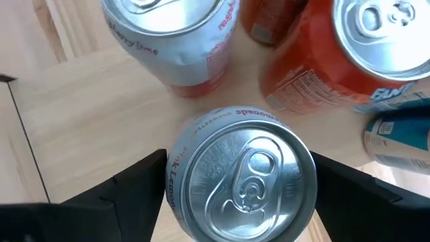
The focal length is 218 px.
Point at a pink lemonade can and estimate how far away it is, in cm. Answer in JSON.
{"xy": [242, 173], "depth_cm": 8.1}
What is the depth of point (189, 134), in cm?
8.6
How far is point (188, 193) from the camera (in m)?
0.08
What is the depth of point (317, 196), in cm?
9.0
